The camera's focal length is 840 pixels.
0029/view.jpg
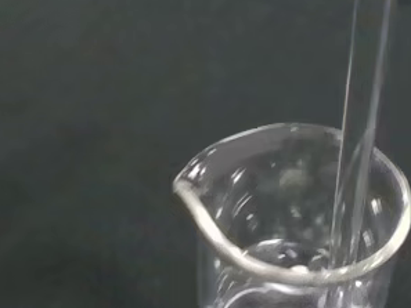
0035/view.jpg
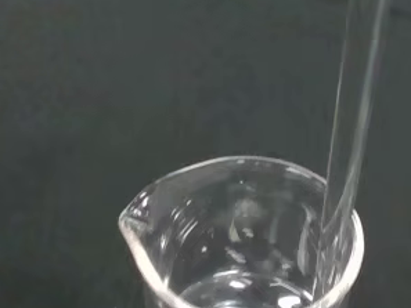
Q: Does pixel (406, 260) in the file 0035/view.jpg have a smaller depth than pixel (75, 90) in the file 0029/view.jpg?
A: Yes
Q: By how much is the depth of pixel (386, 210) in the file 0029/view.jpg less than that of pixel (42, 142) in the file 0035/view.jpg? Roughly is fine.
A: 6 inches
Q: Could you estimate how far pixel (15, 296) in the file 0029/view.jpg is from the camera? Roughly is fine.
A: 14 inches
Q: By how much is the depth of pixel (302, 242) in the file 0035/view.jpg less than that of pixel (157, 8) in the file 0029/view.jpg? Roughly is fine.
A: 9 inches
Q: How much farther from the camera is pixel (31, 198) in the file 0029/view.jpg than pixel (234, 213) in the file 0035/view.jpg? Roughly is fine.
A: 4 inches
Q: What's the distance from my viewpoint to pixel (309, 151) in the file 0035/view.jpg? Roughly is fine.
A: 17 inches
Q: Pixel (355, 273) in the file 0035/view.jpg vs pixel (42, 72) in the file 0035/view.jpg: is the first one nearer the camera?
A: Yes
